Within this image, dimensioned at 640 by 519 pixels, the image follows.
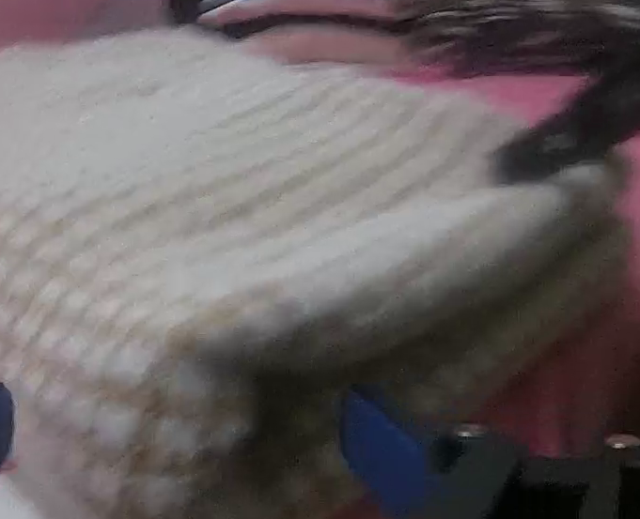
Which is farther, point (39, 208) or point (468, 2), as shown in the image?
point (468, 2)

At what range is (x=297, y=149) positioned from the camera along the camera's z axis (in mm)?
240

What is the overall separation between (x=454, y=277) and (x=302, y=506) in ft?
0.237

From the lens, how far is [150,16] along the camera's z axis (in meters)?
0.918

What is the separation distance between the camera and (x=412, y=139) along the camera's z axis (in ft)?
0.831

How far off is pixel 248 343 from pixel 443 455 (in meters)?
0.057

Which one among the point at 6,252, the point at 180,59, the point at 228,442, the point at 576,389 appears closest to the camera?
the point at 228,442

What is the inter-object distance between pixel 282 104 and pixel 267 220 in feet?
0.302

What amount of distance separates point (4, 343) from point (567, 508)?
15.6 cm

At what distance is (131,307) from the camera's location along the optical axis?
0.530 feet

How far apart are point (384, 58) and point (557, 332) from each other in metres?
0.509

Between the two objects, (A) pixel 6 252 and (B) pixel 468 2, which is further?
(B) pixel 468 2

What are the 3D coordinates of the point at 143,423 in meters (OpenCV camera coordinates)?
(-0.037, 0.036, 0.146)

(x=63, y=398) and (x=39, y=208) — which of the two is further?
(x=39, y=208)

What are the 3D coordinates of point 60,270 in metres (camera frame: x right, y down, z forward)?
(-0.071, 0.003, 0.184)

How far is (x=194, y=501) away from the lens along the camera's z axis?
148mm

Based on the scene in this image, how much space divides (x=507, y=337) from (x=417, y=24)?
1.648ft

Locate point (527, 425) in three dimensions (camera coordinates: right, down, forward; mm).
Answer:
(69, 54, 219)

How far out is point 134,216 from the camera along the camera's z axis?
0.653 ft

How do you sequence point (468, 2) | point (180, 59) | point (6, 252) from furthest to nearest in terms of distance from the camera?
point (468, 2) > point (180, 59) > point (6, 252)

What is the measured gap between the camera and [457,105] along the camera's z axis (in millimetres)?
274

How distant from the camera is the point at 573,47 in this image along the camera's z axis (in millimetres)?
539

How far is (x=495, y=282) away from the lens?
202 mm
